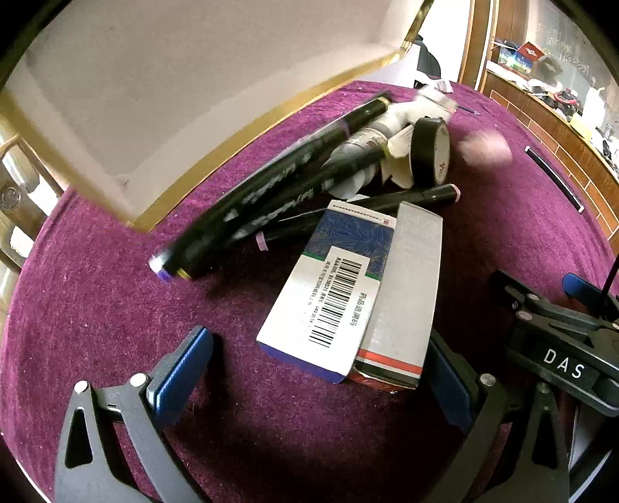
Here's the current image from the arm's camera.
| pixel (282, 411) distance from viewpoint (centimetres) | 10 |
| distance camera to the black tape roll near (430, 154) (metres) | 0.14 |
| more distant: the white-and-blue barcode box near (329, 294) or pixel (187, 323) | pixel (187, 323) |
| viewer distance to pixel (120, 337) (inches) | 4 |
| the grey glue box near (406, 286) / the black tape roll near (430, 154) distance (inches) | 4 |
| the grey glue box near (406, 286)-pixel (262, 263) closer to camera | grey glue box near (406, 286) |
